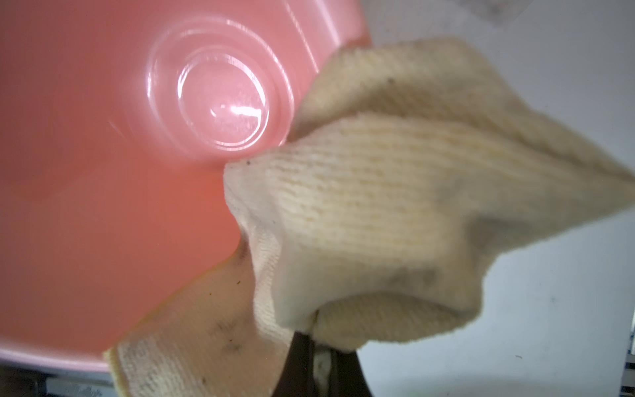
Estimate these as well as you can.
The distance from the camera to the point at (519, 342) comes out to 264 mm.
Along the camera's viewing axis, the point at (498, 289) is 261 mm out.
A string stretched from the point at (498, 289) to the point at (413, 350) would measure 122 mm.
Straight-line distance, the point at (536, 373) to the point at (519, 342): 42 mm.
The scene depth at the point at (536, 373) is 265 mm.
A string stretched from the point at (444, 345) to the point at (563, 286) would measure 149 mm.
